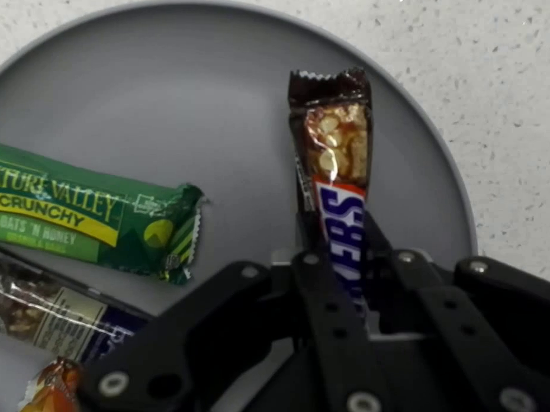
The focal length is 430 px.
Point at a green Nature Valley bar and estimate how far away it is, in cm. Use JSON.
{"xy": [50, 205], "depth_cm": 18.2}
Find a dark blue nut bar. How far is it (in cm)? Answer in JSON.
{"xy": [34, 308], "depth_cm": 20.4}
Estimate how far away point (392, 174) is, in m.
0.203
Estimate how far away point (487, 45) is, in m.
0.193
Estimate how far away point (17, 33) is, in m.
0.195
